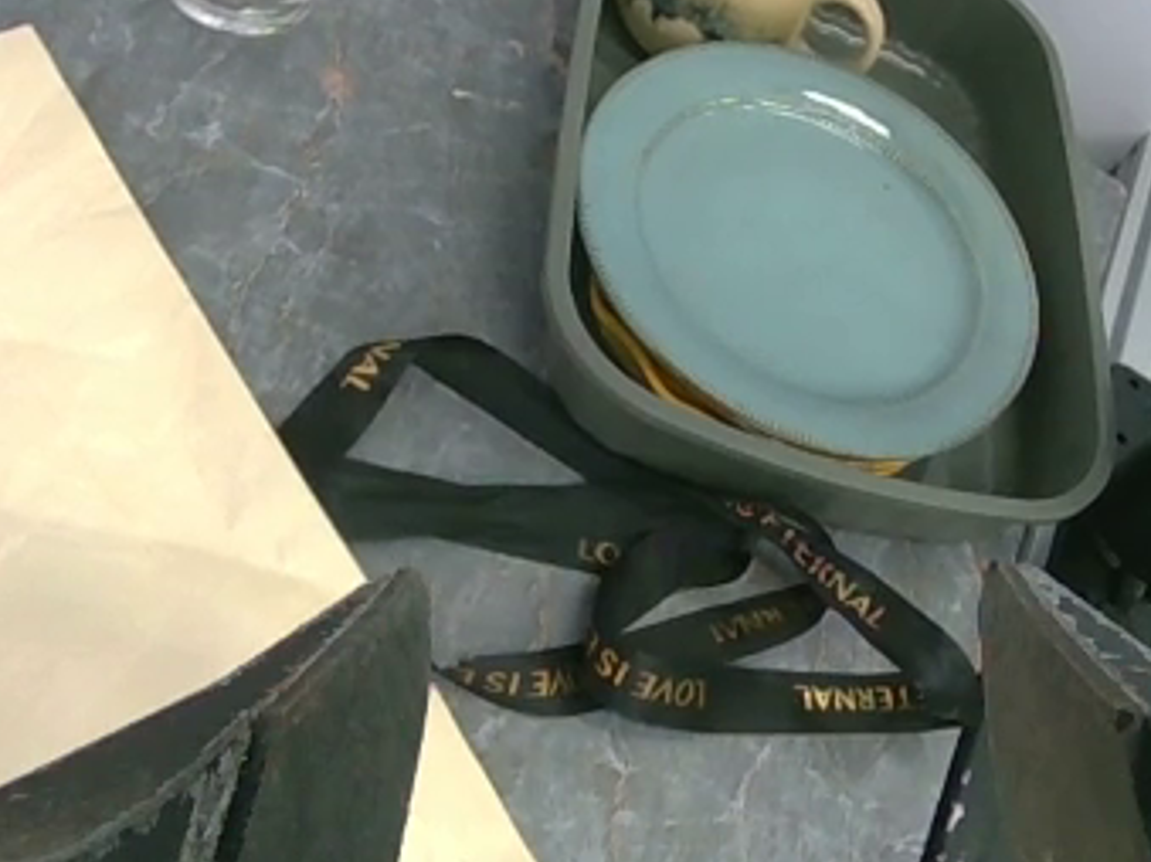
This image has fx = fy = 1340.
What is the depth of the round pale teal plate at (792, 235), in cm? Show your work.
Real size: about 21.9 cm
Edge pixels: (602, 100), (1011, 397)
Size in the image = sqrt((1011 - 602)^2 + (397 - 100)^2) = 505 px
Distance = focal length * real size / size in the image = 1340 * 21.9 / 505 = 58.1 cm
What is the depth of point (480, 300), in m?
0.555
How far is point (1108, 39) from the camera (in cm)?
78.7
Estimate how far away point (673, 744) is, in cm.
48.5
